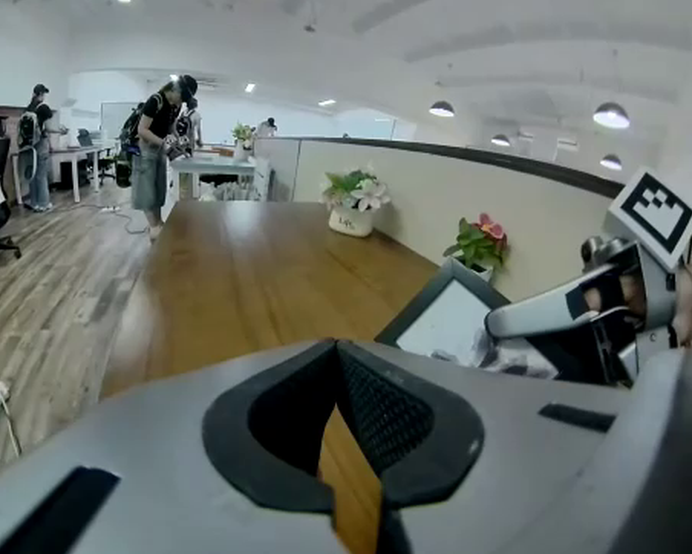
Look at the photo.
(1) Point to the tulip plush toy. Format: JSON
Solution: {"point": null}
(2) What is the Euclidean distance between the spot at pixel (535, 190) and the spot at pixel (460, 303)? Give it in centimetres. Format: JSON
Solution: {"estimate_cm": 31.9}
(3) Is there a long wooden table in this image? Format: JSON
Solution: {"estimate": true}
